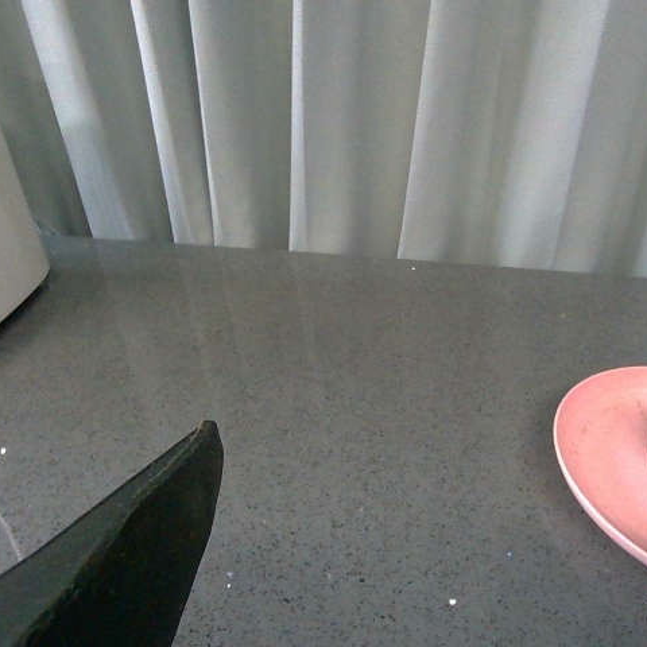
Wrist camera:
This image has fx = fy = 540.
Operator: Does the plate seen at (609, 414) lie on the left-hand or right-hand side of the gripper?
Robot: right
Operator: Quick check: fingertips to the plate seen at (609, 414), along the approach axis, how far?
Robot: 28.5 cm
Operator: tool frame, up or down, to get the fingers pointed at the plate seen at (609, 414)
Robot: down
